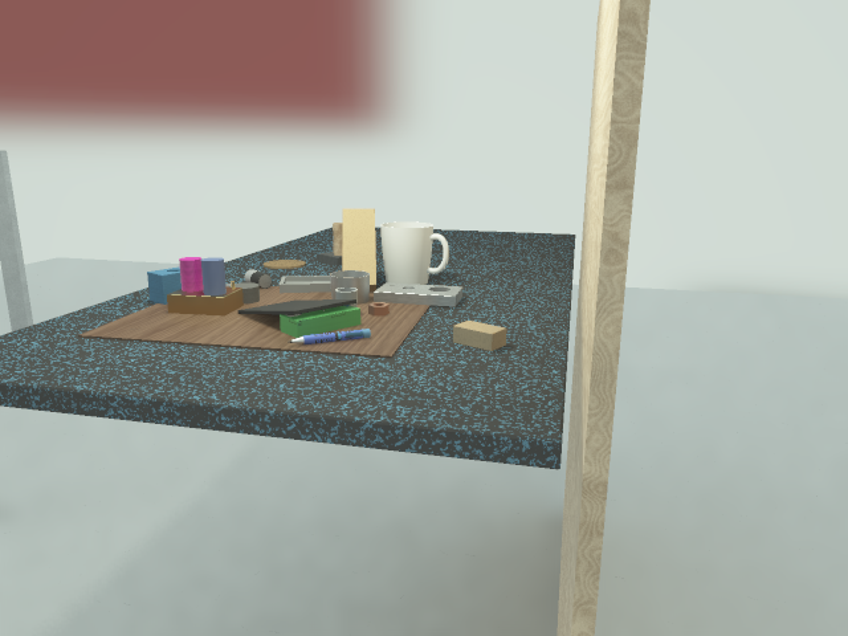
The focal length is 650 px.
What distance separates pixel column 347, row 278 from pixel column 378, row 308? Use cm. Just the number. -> 8.5
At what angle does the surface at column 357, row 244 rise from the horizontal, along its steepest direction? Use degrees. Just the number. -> 46
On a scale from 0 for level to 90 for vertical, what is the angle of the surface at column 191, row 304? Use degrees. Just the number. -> 90
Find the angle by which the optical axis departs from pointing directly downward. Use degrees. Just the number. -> 75
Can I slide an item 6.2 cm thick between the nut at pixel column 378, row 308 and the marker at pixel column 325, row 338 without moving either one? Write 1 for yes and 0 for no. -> 1
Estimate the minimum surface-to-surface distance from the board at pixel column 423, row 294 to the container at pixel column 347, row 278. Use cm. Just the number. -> 0.8
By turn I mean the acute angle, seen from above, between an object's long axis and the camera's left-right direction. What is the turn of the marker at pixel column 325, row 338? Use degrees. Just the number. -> 23
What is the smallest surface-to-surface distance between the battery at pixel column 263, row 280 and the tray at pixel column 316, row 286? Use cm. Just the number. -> 1.4
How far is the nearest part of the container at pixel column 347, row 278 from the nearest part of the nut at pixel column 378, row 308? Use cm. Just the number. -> 5.0
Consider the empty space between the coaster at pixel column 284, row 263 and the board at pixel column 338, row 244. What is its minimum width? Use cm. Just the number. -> 3.2
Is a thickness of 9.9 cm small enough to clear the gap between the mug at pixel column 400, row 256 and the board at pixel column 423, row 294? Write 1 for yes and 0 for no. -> 0
